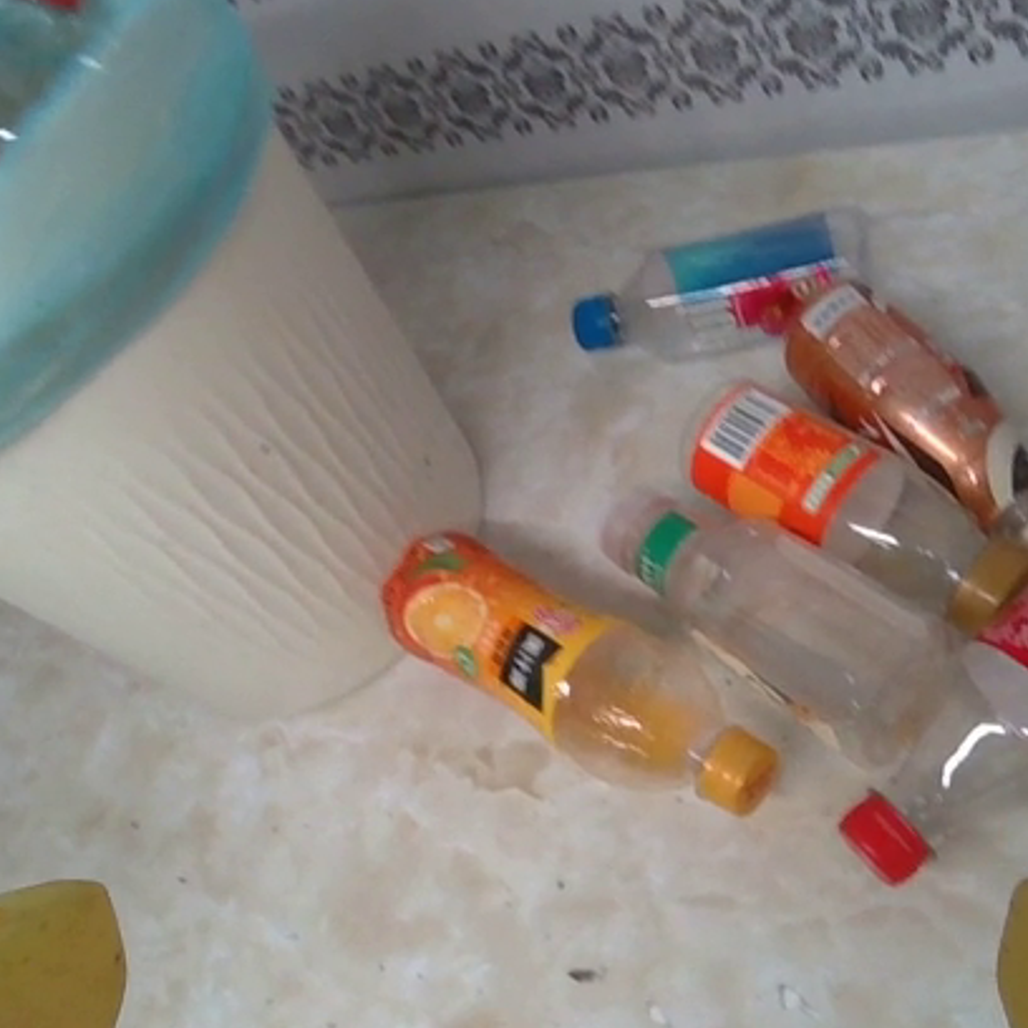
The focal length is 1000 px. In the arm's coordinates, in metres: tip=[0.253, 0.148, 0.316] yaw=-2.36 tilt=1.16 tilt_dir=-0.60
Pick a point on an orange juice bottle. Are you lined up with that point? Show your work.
Orange juice bottle: pixel (623, 696)
Going straight down, the gripper lands: below the image
Error right in the image ≈ -0.076 m
Error up in the image ≈ 0.176 m
Image right, in the arm's axes = (cos(yaw), sin(yaw)) = (cos(-2.36), sin(-2.36)) = (-0.710, -0.704)
Image up, in the arm's axes = (-sin(yaw), cos(yaw)) = (0.704, -0.710)
Move = error right * image right + error up * image up = -0.076 * (-0.710, -0.704) + 0.176 * (0.704, -0.710) = (0.178, -0.071) m
Goal = tip + move = (0.253, 0.148) + (0.178, -0.071) = (0.431, 0.077) m
Distance to move = sqrt(0.178^2 + (-0.071)^2) = 0.192 m
Lined up (within 0.02 m)? 0.192 >= 0.02, so no
